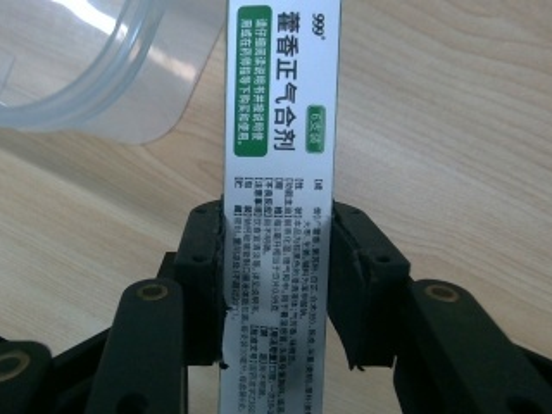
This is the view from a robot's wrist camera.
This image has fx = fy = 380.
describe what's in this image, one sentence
A black two-fingered gripper is around a white and green medicine box with Chinese text, above a light wood-grain surface with a clear plastic container at the upper left.
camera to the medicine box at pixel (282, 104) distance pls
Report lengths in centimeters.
The medicine box at pixel (282, 104) sits about 9.4 cm away.
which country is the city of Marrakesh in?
Marrakesh is in Morocco.
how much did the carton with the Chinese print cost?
I can't tell its price from the photo.
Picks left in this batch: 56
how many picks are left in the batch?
There are 56 picks left in the batch.
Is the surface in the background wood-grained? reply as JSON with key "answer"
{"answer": "yes"}
